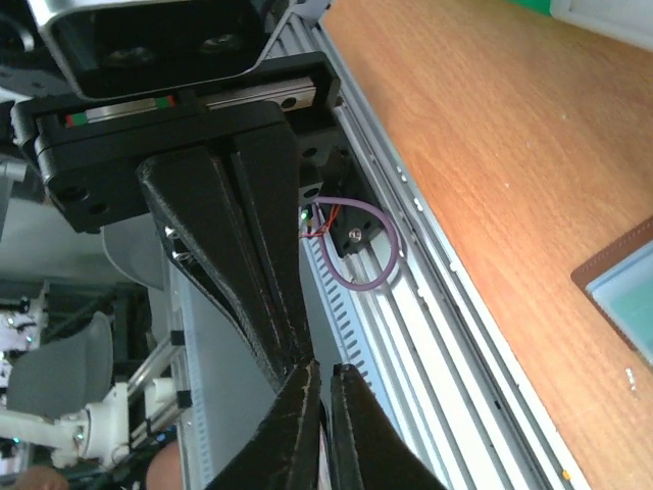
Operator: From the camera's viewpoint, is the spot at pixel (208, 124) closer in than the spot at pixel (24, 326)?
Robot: yes
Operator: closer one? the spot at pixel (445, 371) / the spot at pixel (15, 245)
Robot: the spot at pixel (445, 371)
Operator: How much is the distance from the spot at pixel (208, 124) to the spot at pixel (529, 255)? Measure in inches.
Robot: approx. 10.2 inches
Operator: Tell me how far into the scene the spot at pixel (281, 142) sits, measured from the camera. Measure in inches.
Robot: approx. 4.9 inches
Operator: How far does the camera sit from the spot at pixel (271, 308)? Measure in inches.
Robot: approx. 4.6 inches
